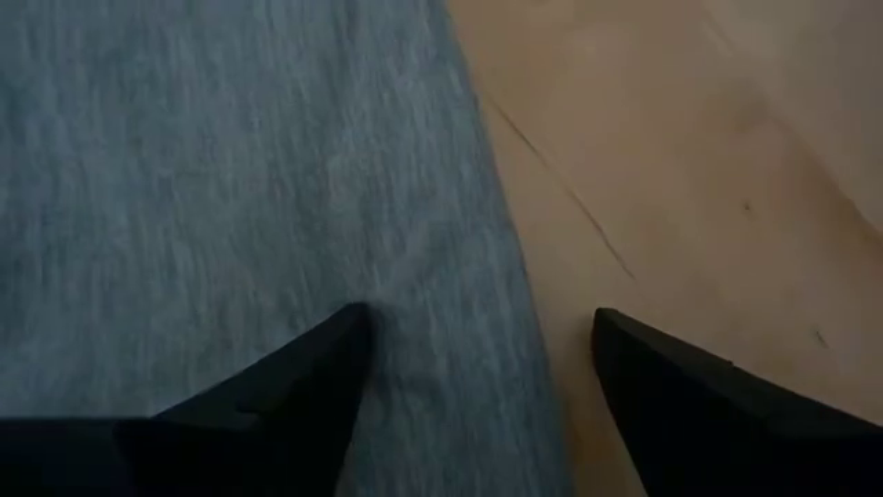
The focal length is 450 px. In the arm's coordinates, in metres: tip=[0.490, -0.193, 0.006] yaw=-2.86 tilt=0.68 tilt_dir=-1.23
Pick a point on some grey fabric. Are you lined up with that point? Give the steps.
Grey fabric: at (250, 180)
Where the gripper would land, going straight down: (486, 330)
Gap right in the picture ≈ -0.059 m
Gap up in the picture ≈ 0.038 m
Picture right, in the arm's axes = (cos(yaw), sin(yaw)) = (cos(-2.86), sin(-2.86)) = (-0.961, -0.278)
Picture up, in the arm's axes = (-sin(yaw), cos(yaw)) = (0.278, -0.961)
Move = gap right * picture right + gap up * picture up = -0.059 * (-0.961, -0.278) + 0.038 * (0.278, -0.961) = (0.067, -0.020) m
Target = tip + move = (0.490, -0.193) + (0.067, -0.020) = (0.557, -0.213) m
Distance to move = sqrt(0.067^2 + (-0.020)^2) = 0.070 m
Lined up (within 0.02 m)? 0.070 >= 0.02, so no
